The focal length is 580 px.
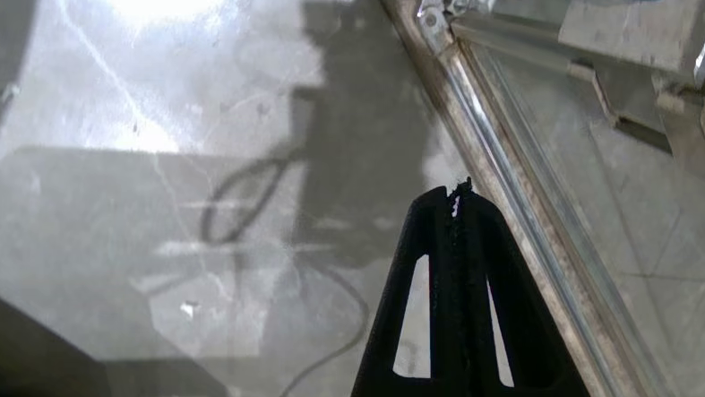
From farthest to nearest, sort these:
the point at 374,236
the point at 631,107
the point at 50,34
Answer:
the point at 374,236 > the point at 50,34 > the point at 631,107

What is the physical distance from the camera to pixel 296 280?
21.18 inches

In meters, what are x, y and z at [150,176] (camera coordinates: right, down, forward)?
(-0.162, -0.017, 0.484)

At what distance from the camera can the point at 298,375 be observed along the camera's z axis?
1.874 ft

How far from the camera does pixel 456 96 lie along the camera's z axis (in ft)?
1.538

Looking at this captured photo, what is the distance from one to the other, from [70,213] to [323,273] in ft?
0.708

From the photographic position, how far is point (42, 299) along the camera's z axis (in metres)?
0.499

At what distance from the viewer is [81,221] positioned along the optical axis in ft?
1.591

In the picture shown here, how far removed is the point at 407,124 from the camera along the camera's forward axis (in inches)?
20.07

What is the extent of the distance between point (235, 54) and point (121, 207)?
0.155m

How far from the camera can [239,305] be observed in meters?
0.535

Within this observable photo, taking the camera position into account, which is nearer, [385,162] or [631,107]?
[631,107]

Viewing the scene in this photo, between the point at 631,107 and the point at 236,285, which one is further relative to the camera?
the point at 236,285

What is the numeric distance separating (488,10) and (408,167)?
19.2 centimetres

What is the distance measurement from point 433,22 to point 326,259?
0.228 metres

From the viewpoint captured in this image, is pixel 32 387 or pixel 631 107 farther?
pixel 32 387

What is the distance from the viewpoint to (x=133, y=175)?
1.578 ft

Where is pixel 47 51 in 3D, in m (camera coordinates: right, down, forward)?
(-0.220, -0.105, 0.443)

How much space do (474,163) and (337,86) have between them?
0.441 ft

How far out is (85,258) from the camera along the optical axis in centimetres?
49.5

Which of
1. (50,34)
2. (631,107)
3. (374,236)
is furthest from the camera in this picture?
(374,236)

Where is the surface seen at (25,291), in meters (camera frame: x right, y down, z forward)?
(-0.269, 0.078, 0.494)

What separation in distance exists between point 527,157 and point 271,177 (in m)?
0.217
